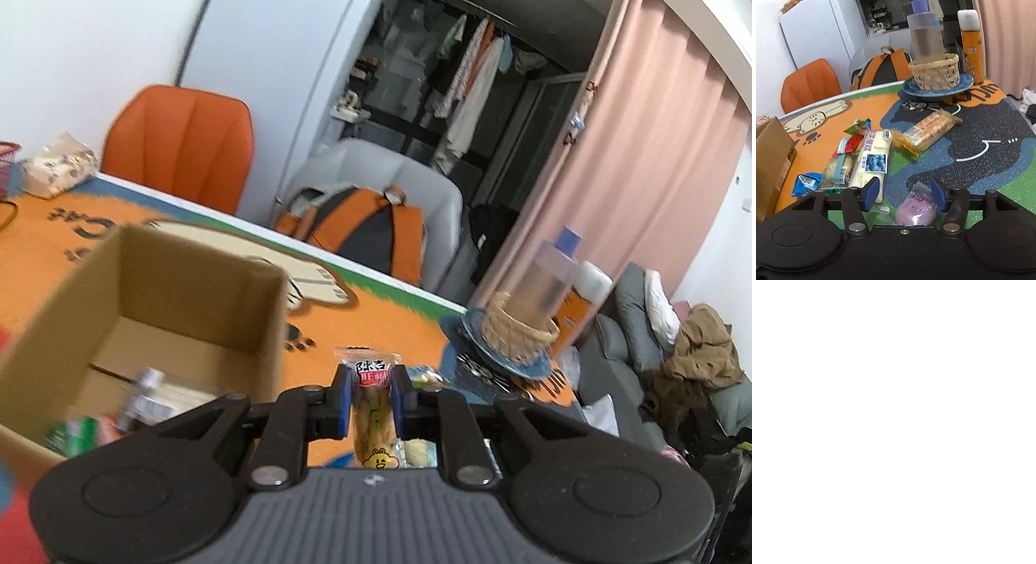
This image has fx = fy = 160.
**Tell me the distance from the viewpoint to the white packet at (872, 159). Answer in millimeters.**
~203 mm

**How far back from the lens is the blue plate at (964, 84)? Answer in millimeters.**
~298 mm

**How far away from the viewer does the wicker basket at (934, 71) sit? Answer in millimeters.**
~282 mm

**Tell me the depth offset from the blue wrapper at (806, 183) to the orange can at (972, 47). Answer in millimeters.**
~89 mm

